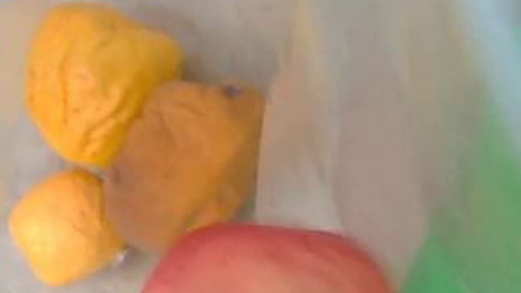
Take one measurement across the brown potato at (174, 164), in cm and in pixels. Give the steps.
True size ≈ 6.1 cm
Opposite edges: (114, 158), (254, 174)
Size in pixels = √((254 - 114)² + (174 - 158)²) = 141 px
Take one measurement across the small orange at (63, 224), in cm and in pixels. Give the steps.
True size ≈ 4.9 cm
Opposite edges: (42, 181), (88, 274)
Size in pixels = √((88 - 42)² + (274 - 181)²) = 104 px
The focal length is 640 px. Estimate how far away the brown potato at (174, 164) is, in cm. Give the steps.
Depth = focal length × true size / size in pixels = 640 × 6.1 / 141 = 27.7 cm
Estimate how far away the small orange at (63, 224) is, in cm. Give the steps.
Depth = focal length × true size / size in pixels = 640 × 4.9 / 104 = 30.2 cm
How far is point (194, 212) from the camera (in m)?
0.259
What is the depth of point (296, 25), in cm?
30.2
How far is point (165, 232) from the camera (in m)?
0.259
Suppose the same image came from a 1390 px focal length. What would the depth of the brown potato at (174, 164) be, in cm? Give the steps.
Depth = focal length × true size / size in pixels = 1390 × 6.1 / 141 = 60.1 cm
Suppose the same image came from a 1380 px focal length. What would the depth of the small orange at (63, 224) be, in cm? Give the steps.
Depth = focal length × true size / size in pixels = 1380 × 4.9 / 104 = 65.0 cm
